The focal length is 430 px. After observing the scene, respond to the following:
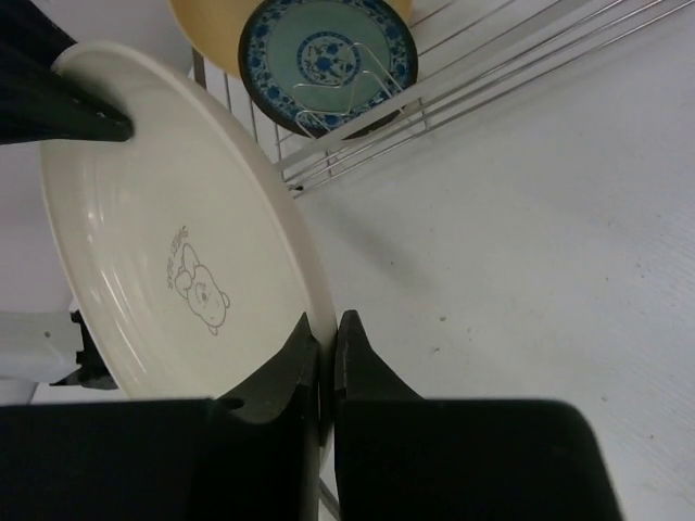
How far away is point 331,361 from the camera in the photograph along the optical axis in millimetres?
97

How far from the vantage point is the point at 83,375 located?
456mm

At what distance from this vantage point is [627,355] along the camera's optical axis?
285 millimetres

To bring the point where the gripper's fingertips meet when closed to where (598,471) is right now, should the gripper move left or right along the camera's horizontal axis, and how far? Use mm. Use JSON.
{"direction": "right", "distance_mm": 23}

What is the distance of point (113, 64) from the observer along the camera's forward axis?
0.154 metres

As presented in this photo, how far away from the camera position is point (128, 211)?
208mm

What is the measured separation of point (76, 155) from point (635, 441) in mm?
367

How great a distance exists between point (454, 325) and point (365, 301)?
92 millimetres

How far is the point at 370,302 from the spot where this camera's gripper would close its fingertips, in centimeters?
26.0

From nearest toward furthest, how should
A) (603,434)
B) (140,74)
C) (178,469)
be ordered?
(178,469), (140,74), (603,434)

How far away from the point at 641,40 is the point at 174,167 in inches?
12.73

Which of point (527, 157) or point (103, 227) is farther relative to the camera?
point (527, 157)

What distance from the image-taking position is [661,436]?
10.62 inches

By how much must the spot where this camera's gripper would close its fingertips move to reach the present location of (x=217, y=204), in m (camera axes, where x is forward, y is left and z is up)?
(0.018, 0.046, 0.042)

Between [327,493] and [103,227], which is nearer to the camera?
[327,493]

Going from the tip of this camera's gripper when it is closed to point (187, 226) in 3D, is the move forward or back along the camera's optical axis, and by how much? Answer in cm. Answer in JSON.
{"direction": "forward", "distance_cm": 3.6}

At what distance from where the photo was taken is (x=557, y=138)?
1.060 ft

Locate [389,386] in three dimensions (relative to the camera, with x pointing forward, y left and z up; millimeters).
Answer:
(82, -8, -23)

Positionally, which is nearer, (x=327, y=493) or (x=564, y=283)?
(x=327, y=493)

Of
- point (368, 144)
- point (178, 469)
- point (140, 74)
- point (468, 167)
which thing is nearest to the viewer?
point (178, 469)

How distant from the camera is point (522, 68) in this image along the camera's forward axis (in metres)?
0.340

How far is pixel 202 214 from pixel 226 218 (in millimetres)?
16

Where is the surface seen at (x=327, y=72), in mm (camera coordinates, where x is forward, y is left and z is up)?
(372, 19, 167)

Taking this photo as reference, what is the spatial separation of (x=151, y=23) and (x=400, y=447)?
2.554 feet

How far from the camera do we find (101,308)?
0.229 meters

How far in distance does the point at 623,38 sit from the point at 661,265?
0.539ft

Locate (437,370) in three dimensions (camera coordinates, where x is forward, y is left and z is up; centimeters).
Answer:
(36.2, -7.4, -9.0)
